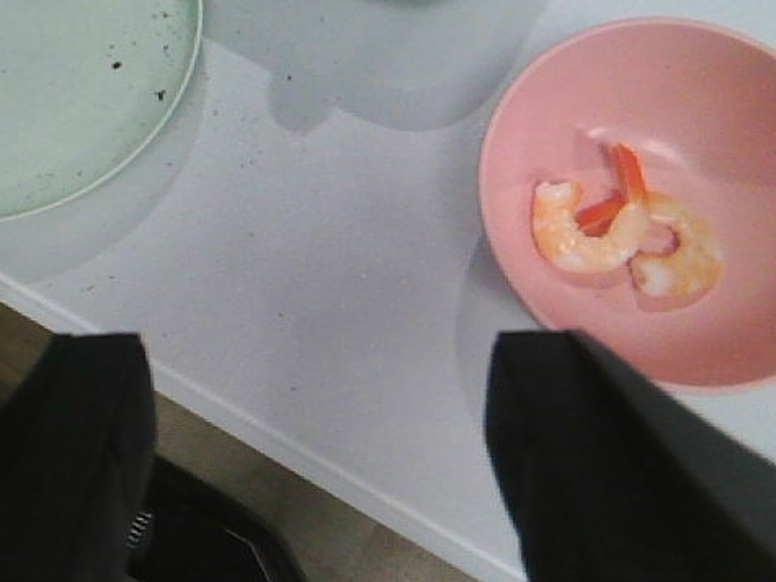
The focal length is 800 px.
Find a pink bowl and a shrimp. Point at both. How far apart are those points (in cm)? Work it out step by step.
Pink bowl: at (724, 121), depth ≈ 31.1 cm
Shrimp: at (685, 272), depth ≈ 30.8 cm
Gap in the image plane ≈ 6.0 cm
Depth gap = 31.1 - 30.8 = 0.3 cm
Distance = sqrt(gap in the image plane^2 + depth gap^2) = sqrt(6.0^2 + 0.3^2) = 6.0 cm
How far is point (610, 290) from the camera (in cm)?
31.1
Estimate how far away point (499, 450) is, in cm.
10.3
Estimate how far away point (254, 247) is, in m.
0.334
